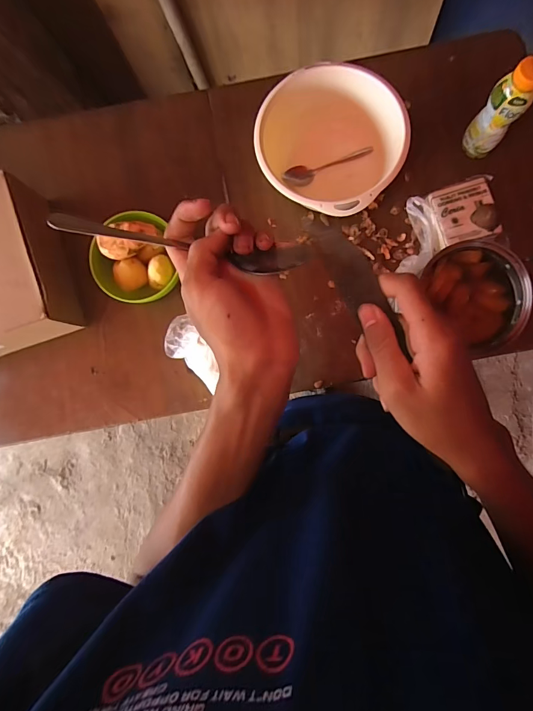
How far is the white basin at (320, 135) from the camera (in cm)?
64.3
